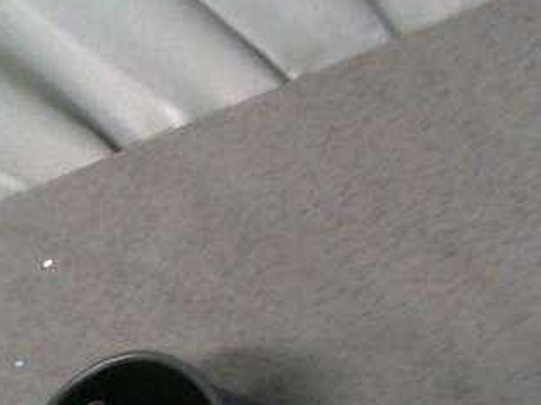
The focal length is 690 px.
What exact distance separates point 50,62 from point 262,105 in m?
0.165

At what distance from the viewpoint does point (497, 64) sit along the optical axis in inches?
15.30

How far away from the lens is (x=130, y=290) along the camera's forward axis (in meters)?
0.510

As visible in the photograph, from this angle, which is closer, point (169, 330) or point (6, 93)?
point (169, 330)

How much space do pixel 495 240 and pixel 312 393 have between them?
12.6cm

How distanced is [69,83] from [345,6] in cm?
23.7

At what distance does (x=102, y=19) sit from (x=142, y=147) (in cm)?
14.8

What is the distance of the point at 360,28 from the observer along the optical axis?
0.454 metres

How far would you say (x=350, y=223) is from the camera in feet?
1.325

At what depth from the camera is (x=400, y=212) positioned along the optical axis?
0.384 metres

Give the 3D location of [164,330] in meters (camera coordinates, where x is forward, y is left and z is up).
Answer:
(0.465, 0.071, -0.087)

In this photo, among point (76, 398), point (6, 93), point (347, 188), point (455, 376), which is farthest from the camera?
point (6, 93)

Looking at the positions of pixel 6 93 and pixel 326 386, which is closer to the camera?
pixel 326 386

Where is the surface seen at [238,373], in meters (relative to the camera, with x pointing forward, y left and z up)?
(0.404, 0.019, -0.102)

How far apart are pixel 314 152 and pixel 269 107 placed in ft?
0.227

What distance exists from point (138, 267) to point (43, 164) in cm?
17.9

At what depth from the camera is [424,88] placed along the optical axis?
1.365ft

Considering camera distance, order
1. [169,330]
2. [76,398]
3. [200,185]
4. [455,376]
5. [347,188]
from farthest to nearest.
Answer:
[200,185]
[169,330]
[347,188]
[76,398]
[455,376]

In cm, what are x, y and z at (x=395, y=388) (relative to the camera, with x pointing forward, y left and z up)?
(33.3, -6.2, -9.3)

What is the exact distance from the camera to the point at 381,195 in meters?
0.398

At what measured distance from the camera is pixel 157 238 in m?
0.518

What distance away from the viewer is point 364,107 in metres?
0.441

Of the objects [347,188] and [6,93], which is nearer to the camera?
[347,188]
